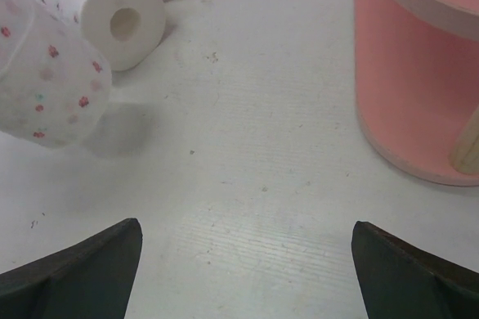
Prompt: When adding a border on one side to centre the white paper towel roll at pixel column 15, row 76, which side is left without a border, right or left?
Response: right

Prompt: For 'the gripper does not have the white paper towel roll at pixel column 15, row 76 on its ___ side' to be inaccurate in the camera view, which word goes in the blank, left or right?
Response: left

